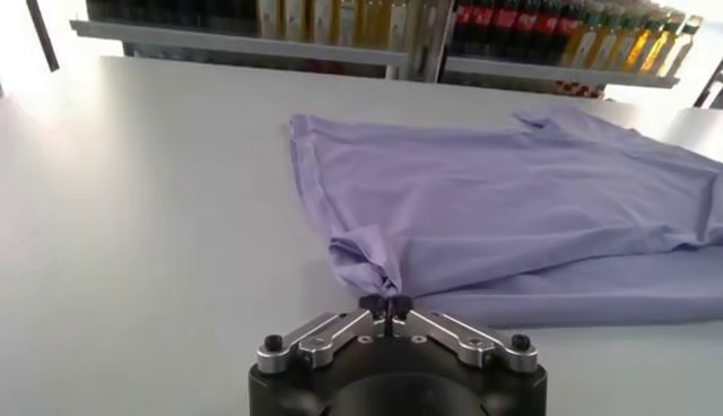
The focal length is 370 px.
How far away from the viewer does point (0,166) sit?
That's 0.264 meters.
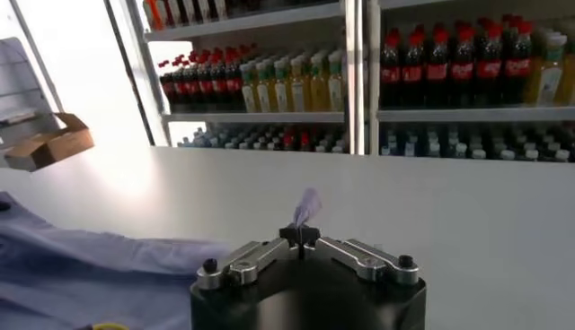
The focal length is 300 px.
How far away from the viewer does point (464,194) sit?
That's 0.424 meters.
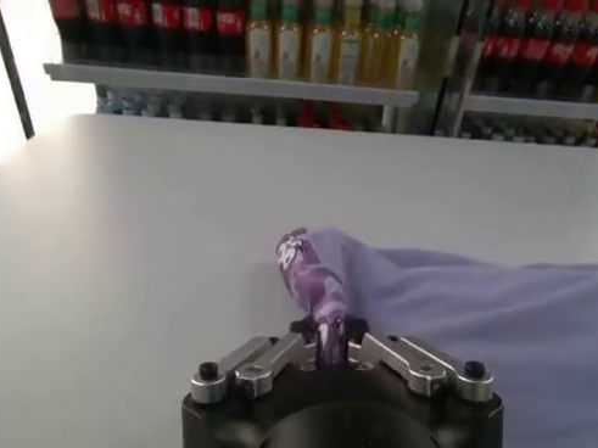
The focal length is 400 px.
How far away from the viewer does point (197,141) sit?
That's 0.449 meters.
